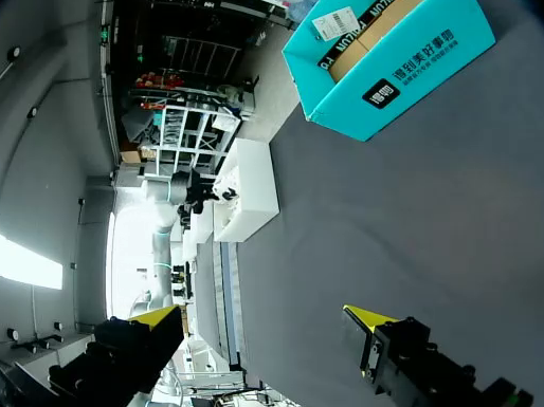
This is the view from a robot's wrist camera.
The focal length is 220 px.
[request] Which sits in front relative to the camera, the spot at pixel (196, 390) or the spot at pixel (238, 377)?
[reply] The spot at pixel (196, 390).
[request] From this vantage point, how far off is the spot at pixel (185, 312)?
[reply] Approximately 3.94 metres.
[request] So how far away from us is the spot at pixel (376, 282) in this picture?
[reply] Approximately 0.38 metres.
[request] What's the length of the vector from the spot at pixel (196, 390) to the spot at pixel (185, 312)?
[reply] Approximately 2.68 metres.
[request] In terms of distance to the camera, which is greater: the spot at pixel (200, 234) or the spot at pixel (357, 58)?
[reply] The spot at pixel (200, 234).
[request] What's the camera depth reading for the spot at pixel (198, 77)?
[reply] Approximately 3.27 metres.
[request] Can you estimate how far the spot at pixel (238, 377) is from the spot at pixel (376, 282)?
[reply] Approximately 2.22 metres.
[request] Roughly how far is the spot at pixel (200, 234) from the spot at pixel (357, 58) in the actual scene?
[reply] Approximately 1.66 metres.
